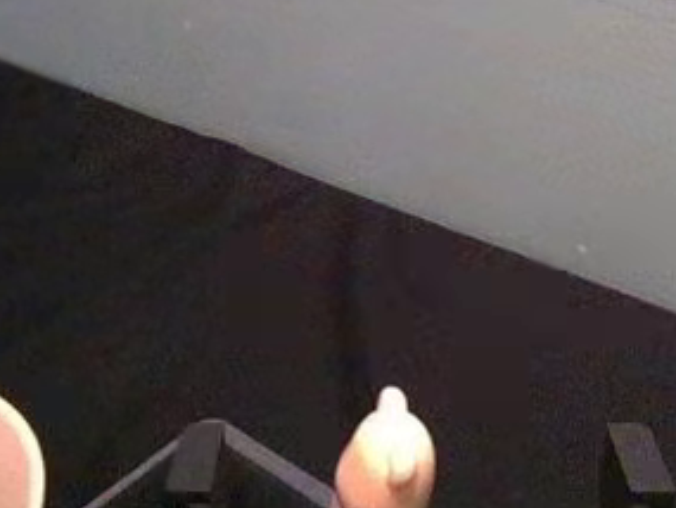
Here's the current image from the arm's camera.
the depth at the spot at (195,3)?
59.1 centimeters

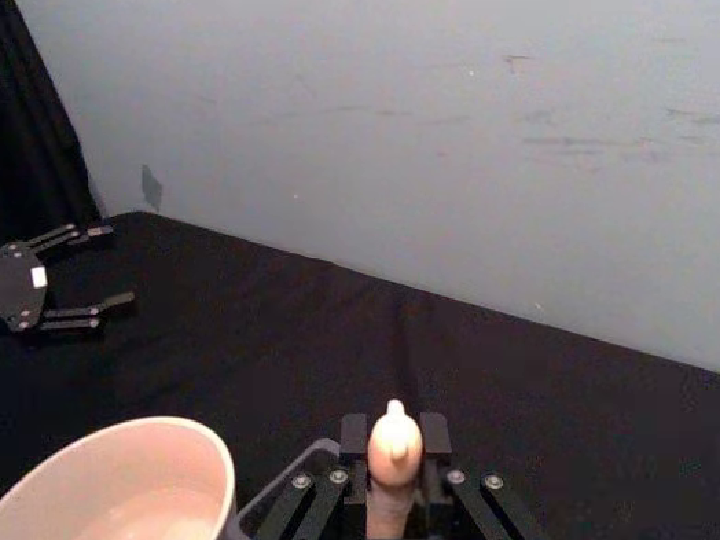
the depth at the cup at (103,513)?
32.4 centimeters

